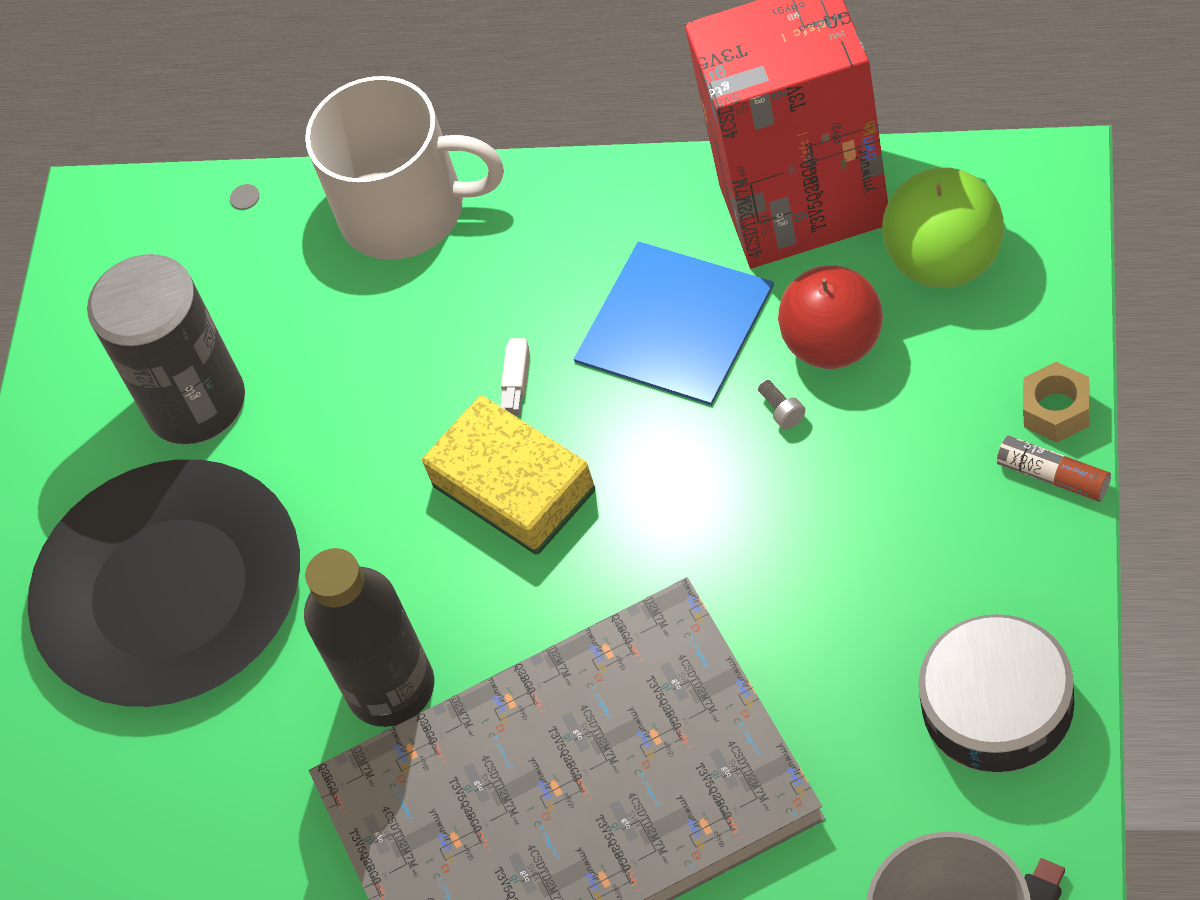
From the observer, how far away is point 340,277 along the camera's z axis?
180.7 cm

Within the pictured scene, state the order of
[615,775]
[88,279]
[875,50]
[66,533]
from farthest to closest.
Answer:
[875,50] → [88,279] → [66,533] → [615,775]

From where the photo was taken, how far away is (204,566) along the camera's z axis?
1.704 metres

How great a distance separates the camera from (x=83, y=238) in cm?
186.0

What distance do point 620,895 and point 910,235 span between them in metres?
0.439

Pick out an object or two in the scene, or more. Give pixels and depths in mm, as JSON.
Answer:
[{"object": "mug", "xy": [380, 144], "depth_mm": 1834}, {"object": "plug", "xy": [515, 375], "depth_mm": 1729}]

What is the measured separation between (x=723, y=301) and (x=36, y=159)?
1.505 meters

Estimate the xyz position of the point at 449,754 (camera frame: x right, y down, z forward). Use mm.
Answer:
(-86, 174, 1593)

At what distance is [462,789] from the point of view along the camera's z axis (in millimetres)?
1580

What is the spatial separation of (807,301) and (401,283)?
11.16 inches

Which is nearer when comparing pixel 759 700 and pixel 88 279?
pixel 759 700

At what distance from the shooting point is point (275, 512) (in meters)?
1.704

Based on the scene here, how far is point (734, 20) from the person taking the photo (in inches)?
65.03

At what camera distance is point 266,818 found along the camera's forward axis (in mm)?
1612

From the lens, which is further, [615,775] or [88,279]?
[88,279]

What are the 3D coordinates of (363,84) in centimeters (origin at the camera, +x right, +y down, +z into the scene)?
(-15.1, -23.3, 178.2)

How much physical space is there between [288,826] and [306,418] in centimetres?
27.9

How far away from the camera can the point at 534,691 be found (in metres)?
1.605
